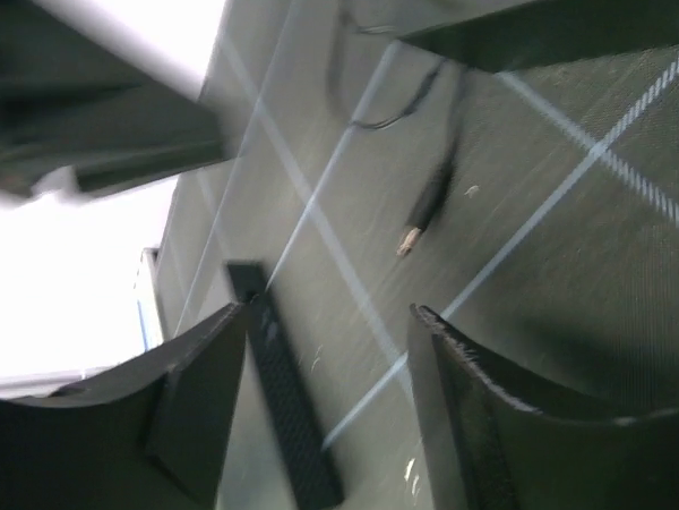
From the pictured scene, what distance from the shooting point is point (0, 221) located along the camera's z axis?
1.562ft

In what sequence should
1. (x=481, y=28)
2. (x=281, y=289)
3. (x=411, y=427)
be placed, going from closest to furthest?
(x=481, y=28), (x=411, y=427), (x=281, y=289)

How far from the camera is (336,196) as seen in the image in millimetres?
226

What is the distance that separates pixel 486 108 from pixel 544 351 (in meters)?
0.08

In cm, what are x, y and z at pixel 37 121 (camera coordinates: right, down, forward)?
(-10.0, -4.4, 14.5)

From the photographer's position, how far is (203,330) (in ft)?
0.37

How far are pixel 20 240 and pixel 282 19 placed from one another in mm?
423

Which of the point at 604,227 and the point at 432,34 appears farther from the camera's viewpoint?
the point at 432,34

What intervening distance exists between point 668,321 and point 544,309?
0.03 metres

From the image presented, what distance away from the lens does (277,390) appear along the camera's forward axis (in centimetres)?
23.9

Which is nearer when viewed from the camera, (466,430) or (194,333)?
(466,430)

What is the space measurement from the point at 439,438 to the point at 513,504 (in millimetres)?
41

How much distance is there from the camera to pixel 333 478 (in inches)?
8.58

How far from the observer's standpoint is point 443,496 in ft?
0.35

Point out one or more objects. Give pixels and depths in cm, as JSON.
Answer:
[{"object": "mat", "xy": [499, 183], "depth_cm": 14.8}]

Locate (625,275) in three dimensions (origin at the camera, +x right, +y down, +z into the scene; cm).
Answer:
(7.5, 0.6, 11.6)

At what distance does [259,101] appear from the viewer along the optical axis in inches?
12.03

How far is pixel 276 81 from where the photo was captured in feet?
0.94
